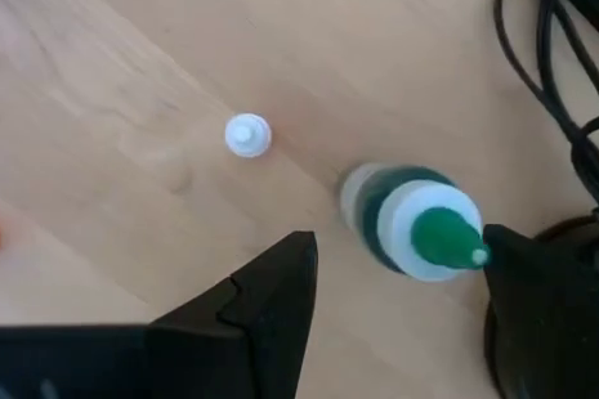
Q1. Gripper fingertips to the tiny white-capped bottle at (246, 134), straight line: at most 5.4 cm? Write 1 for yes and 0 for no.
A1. 0

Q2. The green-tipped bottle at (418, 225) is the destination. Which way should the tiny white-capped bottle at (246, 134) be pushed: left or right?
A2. Right.

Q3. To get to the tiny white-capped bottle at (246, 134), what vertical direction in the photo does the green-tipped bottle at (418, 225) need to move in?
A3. Up.

